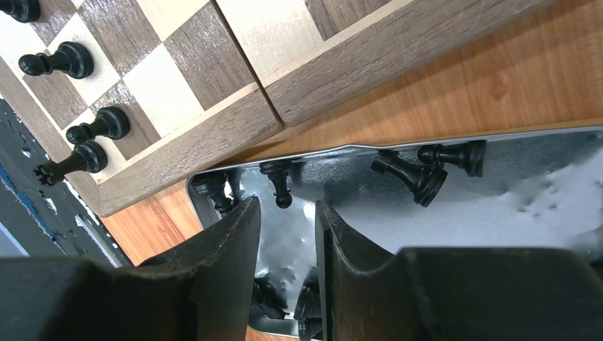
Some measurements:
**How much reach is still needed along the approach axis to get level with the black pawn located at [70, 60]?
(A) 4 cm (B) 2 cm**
(A)

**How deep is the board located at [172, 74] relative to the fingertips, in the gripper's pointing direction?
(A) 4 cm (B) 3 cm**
(B)

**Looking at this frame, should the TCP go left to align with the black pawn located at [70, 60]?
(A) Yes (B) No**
(A)

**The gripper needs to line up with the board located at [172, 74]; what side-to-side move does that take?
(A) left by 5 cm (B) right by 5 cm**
(A)

